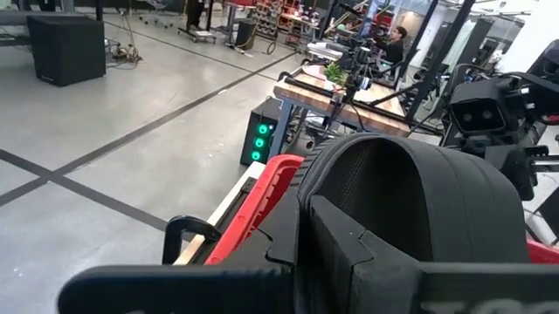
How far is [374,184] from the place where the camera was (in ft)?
0.482

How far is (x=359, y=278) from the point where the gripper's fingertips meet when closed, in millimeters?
55

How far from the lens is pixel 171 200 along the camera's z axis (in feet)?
5.873

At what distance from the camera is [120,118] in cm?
247.4

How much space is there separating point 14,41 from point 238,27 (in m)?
3.733

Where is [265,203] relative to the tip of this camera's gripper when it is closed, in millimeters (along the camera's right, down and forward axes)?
(-30, 37, 251)

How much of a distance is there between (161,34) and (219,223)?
18.580 ft

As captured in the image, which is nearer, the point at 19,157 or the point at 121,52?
the point at 19,157

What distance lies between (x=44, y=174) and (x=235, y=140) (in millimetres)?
1424

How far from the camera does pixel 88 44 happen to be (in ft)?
9.128

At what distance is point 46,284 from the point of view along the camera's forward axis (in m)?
1.176

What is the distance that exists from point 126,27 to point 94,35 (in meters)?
2.207

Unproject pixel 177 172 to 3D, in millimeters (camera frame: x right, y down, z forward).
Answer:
(-751, 93, 2049)

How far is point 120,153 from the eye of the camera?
2064 mm

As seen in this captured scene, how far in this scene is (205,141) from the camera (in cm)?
251.8

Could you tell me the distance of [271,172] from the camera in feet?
1.345

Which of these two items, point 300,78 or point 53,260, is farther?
point 300,78

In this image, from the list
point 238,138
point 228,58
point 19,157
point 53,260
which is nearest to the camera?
point 53,260

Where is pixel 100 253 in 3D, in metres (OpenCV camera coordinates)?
(-0.877, 0.455, 1.356)

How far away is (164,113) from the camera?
9.074 feet

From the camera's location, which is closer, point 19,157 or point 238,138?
point 19,157

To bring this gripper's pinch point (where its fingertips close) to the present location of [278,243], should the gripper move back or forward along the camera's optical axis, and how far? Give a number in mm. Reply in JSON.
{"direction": "back", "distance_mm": 43}

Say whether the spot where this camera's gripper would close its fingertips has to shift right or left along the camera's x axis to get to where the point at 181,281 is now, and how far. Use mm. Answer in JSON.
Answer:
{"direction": "left", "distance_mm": 23}

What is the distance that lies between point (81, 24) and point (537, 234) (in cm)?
479.9

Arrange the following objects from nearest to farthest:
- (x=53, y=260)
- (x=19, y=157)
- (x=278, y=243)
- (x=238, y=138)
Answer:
(x=278, y=243), (x=53, y=260), (x=19, y=157), (x=238, y=138)

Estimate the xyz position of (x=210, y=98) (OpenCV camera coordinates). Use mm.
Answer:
(-855, -737, 3396)

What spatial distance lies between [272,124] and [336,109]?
681 millimetres
